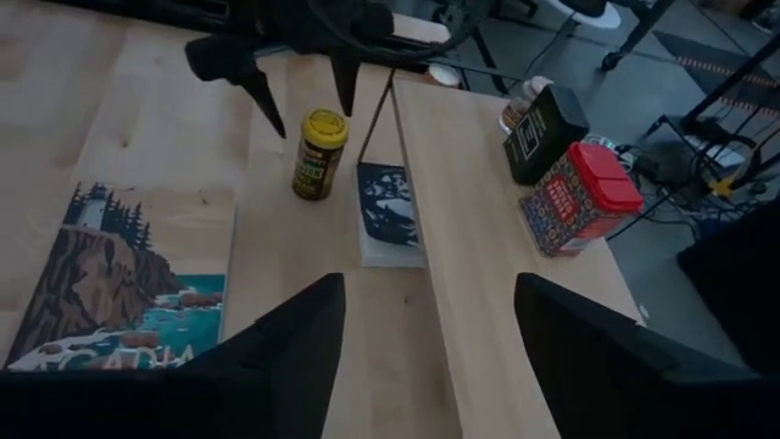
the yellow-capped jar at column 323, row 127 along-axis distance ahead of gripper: 32 centimetres.
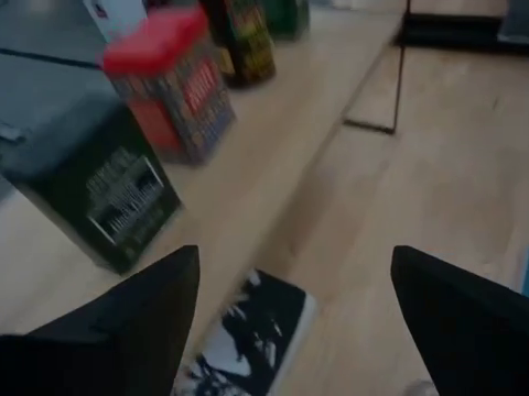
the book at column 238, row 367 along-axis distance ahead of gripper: 12 centimetres.
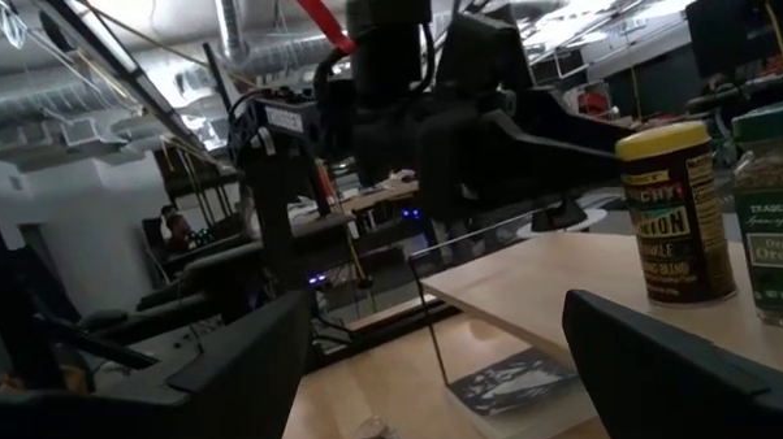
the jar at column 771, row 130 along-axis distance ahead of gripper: 10 centimetres.
